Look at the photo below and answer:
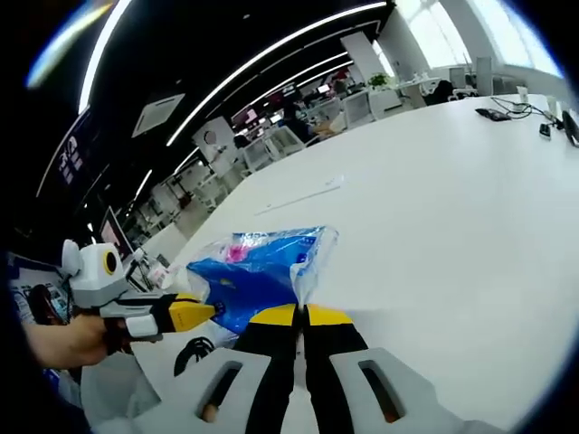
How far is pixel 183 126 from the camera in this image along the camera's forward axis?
12.905 ft

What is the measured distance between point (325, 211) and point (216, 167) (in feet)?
10.622

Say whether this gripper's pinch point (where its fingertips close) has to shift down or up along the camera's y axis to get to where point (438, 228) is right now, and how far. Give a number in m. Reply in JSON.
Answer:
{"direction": "up", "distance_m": 0.045}

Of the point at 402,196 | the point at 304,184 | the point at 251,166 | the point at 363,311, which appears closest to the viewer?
the point at 363,311

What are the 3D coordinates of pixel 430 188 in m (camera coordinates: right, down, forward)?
(0.236, -0.057, 0.278)

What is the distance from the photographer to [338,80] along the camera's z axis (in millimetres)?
4576

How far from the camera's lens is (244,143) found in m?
2.871

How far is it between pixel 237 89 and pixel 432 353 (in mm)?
5892

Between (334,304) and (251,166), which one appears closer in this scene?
(334,304)

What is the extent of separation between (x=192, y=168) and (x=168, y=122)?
5.384 feet

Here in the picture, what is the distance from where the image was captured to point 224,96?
169.18 inches

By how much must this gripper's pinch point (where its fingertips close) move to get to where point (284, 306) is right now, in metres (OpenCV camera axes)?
(-0.019, -0.004, -0.023)

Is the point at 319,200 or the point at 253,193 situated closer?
the point at 319,200

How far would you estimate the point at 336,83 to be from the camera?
4.652m

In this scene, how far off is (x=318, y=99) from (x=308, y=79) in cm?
72.3

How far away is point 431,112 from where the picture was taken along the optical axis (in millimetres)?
579

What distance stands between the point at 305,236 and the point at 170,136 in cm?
573.0

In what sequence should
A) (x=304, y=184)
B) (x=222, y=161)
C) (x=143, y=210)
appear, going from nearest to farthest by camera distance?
(x=304, y=184)
(x=222, y=161)
(x=143, y=210)

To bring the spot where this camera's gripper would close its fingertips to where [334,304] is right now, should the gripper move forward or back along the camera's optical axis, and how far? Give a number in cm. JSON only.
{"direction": "forward", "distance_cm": 9.1}

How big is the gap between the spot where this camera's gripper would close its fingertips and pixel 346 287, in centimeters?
11.8

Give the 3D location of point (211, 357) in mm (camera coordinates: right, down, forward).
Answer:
(-31, 50, 50)

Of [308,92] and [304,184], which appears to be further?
[308,92]

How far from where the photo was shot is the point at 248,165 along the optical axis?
2.848 meters

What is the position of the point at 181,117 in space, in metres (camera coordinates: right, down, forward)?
(-2.902, -2.580, 3.587)

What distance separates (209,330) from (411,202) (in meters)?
0.418

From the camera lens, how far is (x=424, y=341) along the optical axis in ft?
0.405

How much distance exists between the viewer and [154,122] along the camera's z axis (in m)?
2.438
